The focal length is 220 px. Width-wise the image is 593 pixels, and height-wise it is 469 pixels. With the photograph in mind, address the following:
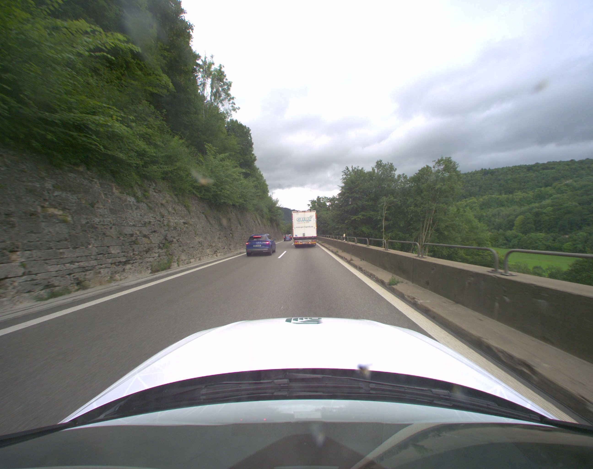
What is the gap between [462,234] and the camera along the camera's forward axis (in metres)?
54.3

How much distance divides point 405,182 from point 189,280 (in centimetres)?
5202

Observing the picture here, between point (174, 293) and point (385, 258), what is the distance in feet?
22.6

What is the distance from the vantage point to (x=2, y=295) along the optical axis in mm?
4727

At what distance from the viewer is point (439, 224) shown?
46.5m

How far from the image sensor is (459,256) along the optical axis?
51643mm

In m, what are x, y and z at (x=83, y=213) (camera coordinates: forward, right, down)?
(6.99, -6.85, -0.62)

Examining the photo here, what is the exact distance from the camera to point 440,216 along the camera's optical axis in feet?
132

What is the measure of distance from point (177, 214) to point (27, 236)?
7.12 m

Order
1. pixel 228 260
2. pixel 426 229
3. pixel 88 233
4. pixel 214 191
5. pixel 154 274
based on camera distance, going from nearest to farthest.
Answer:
1. pixel 88 233
2. pixel 154 274
3. pixel 228 260
4. pixel 214 191
5. pixel 426 229

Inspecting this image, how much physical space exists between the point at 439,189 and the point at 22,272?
4746 centimetres

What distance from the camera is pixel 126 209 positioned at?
8.86m

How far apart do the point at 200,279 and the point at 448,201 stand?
163 feet

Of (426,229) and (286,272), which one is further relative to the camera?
(426,229)

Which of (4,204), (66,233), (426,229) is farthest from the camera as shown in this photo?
(426,229)

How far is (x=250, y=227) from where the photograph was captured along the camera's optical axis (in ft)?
97.6

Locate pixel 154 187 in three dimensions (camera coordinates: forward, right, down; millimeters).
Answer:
(11098, -7314, -2259)

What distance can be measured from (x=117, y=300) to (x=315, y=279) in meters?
5.39

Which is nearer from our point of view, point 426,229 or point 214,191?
point 214,191

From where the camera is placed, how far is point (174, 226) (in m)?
11.8

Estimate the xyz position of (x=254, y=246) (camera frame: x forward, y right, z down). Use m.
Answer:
(15.01, -3.11, 0.88)

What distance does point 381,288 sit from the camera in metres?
6.02

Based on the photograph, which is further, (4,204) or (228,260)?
(228,260)
